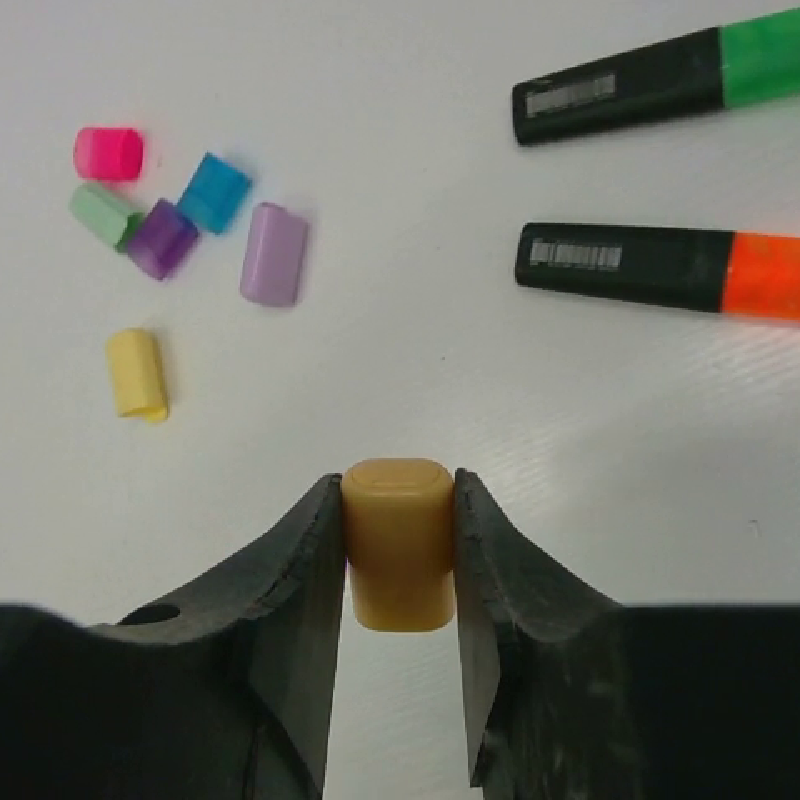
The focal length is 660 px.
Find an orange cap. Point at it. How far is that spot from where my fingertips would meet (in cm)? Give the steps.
Where the fingertips would meet: pixel (401, 490), depth: about 14.9 cm
Orange cap: pixel (782, 275), depth: about 20.4 cm
Forward = object depth - fingertip depth = 20.4 - 14.9 = 5.5 cm
Right of the fingertips: about 11.7 cm
Down from the fingertips: about -6.0 cm
Straight-line distance = sqrt(forward^2 + right^2 + down^2) = sqrt(5.5^2 + 11.7^2 + (-6.0)^2) = 14.3 cm
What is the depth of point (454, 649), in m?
0.259
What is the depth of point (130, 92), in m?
0.339
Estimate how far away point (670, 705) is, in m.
0.031
